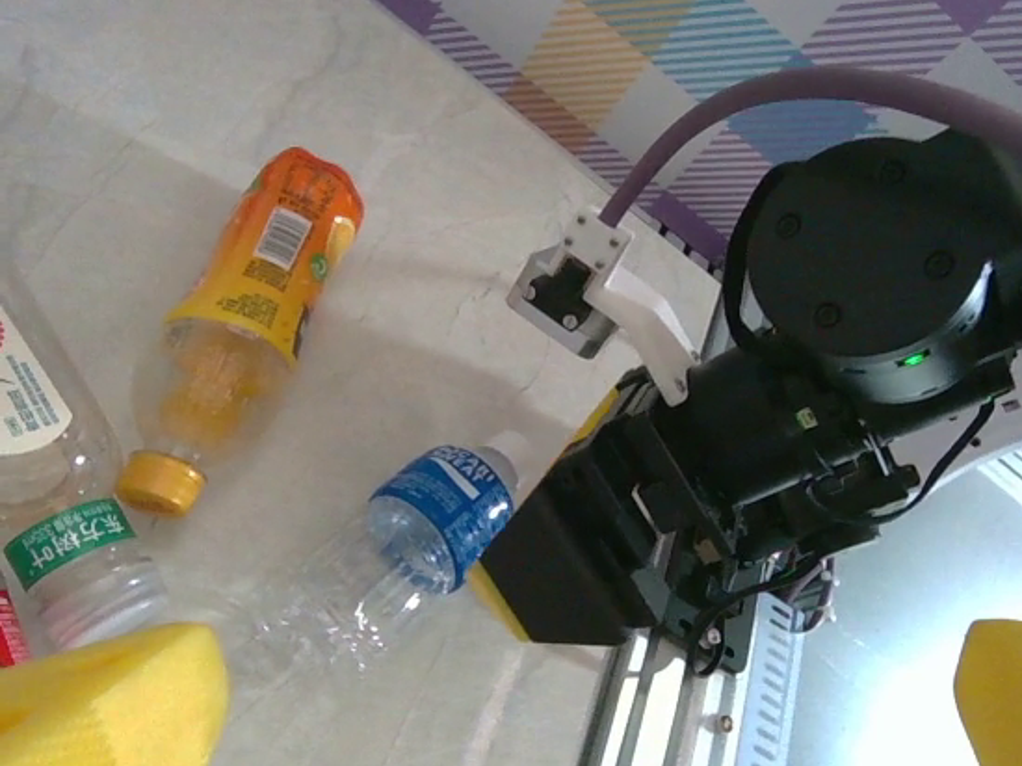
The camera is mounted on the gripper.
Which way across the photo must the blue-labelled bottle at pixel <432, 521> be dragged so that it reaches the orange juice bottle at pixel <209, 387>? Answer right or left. left
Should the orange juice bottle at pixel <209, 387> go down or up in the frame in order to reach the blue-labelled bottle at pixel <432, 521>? down
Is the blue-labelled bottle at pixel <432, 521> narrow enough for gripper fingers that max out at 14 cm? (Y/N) Y
